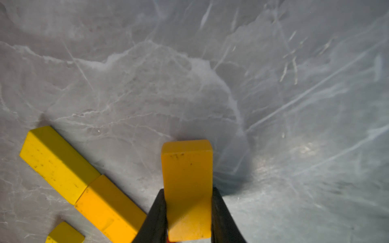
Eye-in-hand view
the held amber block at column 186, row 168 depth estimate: 3 in
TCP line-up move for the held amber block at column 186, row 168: left: 0 in and up: 1 in
